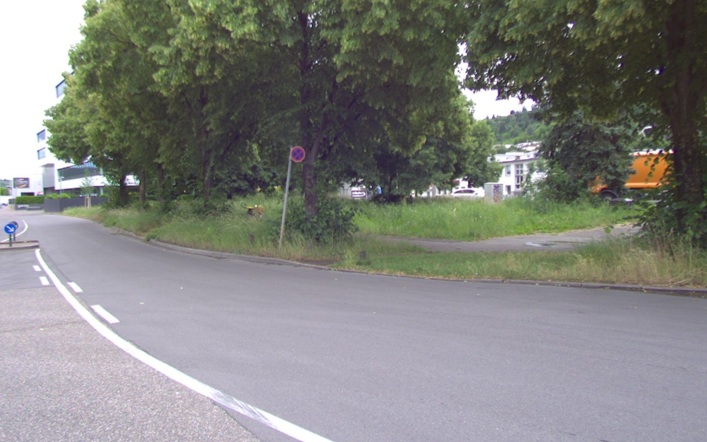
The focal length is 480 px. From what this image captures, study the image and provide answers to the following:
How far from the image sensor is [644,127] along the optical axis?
1086cm

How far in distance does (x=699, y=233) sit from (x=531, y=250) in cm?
481

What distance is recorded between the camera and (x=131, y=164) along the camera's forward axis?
32.0 metres

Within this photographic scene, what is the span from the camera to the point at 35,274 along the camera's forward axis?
11.6m

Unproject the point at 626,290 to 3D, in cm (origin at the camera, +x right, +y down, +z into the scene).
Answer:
(460, 112, 852)

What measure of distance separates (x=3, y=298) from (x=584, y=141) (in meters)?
24.4

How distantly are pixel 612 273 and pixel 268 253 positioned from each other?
8346 mm

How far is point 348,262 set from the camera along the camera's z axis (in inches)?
453

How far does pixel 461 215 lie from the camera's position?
20886 millimetres

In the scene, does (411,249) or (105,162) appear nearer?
(411,249)

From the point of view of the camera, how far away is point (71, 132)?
31.3m

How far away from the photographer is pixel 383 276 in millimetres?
10526

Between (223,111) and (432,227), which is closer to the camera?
(223,111)

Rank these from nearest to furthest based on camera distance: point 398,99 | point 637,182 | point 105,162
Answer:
point 398,99, point 637,182, point 105,162

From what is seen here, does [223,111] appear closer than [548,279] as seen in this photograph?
No

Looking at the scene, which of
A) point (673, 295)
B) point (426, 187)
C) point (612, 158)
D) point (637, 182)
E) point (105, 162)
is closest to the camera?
point (673, 295)

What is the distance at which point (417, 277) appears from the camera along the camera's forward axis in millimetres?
10258

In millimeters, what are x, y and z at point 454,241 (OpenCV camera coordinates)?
(3445, 679, 16880)

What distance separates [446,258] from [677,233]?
479cm

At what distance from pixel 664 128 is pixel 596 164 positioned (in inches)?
559

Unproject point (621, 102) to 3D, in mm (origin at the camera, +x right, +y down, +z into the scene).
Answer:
(6265, -2708, 11570)

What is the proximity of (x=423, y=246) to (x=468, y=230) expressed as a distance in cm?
342

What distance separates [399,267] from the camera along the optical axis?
1119cm
